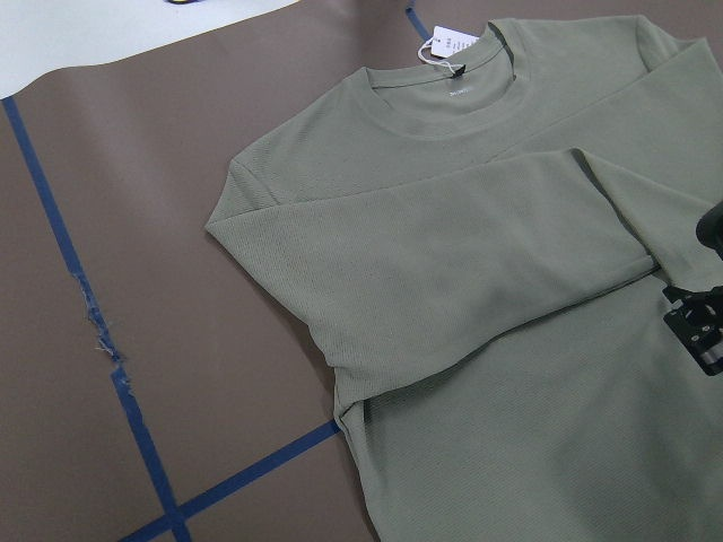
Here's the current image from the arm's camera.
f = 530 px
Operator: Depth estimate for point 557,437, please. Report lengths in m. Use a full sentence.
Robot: Point 557,437 lies at roughly 0.393 m from the camera.
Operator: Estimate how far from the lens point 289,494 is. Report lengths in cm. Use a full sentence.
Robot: From the lens, point 289,494 is about 36.4 cm away.
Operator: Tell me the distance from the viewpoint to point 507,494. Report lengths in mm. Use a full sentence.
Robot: Measured from the camera, point 507,494 is 374 mm away.
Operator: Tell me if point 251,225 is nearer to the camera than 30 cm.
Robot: No
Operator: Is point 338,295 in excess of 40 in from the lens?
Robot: No
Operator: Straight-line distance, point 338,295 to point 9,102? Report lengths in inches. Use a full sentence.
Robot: From point 338,295 to point 9,102 it is 13.8 in.
